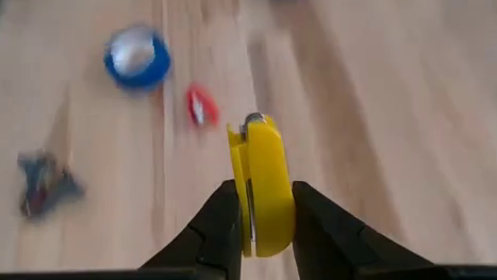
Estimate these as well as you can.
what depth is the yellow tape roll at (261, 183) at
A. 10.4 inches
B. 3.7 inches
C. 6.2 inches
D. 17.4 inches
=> B
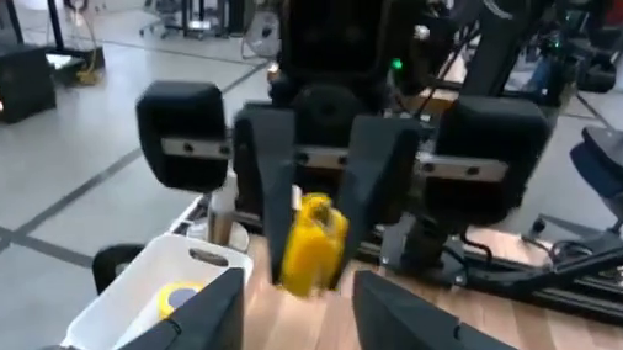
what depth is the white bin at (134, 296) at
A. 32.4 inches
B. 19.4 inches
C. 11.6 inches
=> B
